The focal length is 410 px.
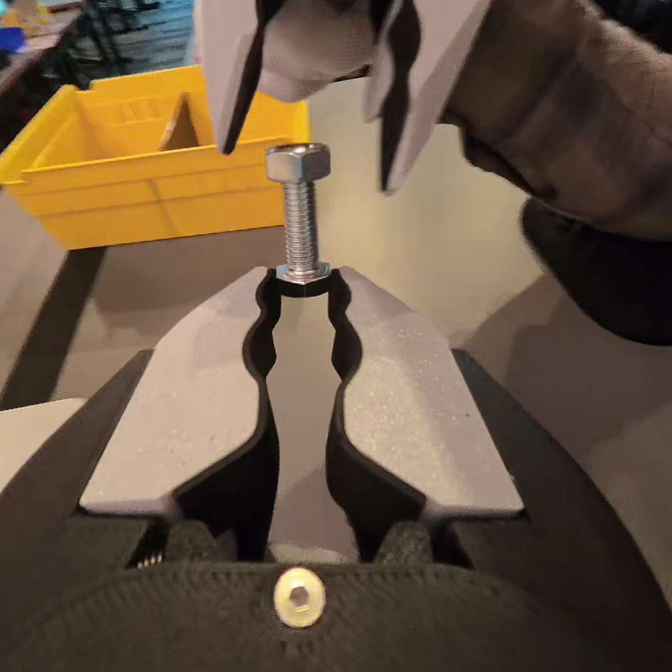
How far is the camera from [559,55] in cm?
23.3

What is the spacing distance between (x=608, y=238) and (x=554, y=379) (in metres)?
0.14

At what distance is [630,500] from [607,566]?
239 mm

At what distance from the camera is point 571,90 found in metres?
0.25

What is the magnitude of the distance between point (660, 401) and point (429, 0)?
0.950 feet

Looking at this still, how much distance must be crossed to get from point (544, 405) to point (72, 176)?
42.7 cm

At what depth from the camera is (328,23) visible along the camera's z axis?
5.96 inches

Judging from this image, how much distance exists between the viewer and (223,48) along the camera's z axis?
0.09 metres

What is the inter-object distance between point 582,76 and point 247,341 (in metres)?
0.27

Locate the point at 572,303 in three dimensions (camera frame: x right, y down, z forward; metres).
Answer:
(0.184, -0.029, 0.345)

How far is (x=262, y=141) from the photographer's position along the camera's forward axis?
1.123 ft

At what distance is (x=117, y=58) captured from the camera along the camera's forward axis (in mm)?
3147

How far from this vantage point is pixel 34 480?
0.06 metres

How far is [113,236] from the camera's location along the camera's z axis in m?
0.42

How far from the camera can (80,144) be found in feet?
1.56

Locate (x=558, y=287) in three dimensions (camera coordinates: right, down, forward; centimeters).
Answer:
(17.9, -4.3, 35.6)

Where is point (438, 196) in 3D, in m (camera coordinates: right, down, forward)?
(0.105, -0.151, 0.442)
